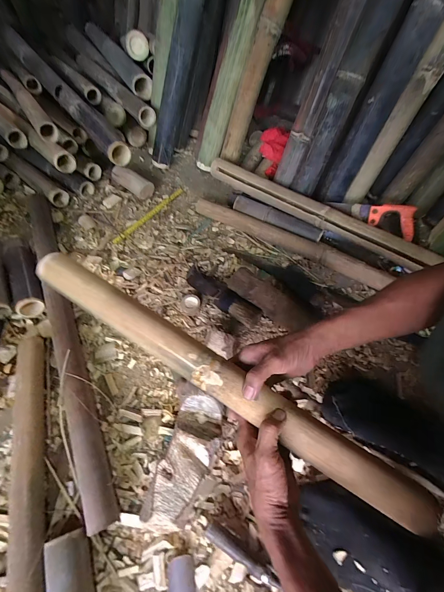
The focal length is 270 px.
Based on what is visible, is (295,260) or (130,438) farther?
(295,260)

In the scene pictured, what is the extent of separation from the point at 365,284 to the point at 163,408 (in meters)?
0.550

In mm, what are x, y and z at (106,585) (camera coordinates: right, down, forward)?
(-171, 429, 403)

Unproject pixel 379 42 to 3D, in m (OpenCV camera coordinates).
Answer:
(0.327, -0.527, 0.565)

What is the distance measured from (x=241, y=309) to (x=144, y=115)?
67.3 cm

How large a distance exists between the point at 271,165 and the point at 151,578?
980 millimetres

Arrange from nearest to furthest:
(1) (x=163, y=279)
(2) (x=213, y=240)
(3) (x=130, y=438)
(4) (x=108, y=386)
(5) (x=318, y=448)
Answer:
(5) (x=318, y=448) < (3) (x=130, y=438) < (4) (x=108, y=386) < (1) (x=163, y=279) < (2) (x=213, y=240)

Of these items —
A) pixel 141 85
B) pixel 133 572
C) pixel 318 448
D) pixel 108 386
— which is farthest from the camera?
pixel 141 85

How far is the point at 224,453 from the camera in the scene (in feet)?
1.629

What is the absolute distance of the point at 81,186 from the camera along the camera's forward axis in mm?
852

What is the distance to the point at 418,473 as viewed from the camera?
465 millimetres

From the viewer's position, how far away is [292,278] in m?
0.697

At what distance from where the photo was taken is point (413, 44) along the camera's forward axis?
0.553 metres

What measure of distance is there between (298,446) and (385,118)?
0.736 meters

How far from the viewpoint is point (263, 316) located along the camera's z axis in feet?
2.102

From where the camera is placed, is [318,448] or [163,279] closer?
[318,448]

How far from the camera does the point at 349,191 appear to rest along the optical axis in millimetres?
750

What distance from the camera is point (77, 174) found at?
86.3 cm

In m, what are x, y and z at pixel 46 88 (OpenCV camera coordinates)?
(-0.610, -0.722, 0.944)

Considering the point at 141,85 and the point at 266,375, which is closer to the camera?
the point at 266,375

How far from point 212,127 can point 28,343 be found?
758 millimetres

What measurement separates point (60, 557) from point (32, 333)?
0.429 m

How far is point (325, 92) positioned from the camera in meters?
0.642
